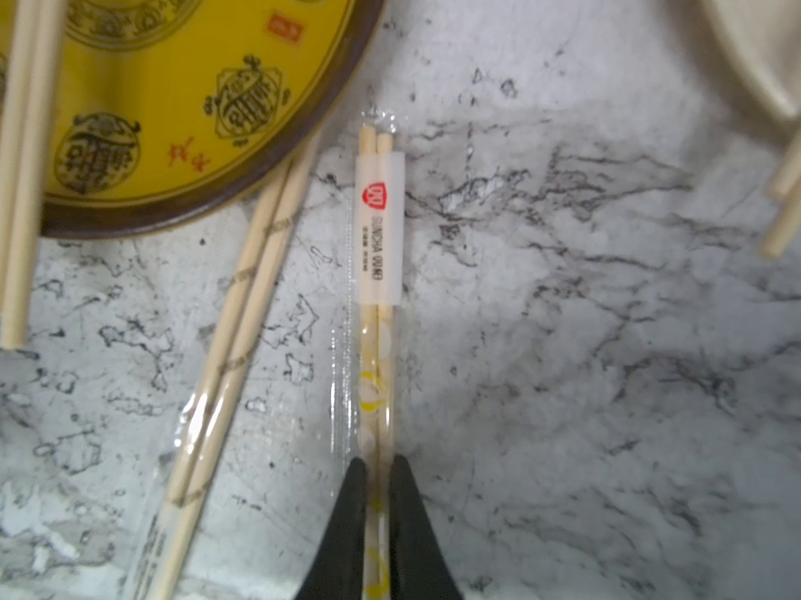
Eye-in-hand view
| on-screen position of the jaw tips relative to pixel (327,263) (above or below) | below |
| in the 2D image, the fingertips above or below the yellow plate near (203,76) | below |
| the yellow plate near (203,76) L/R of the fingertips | left |
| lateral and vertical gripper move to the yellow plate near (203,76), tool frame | 5.0 centimetres left, 9.4 centimetres up |
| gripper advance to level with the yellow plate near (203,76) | 4.5 centimetres |
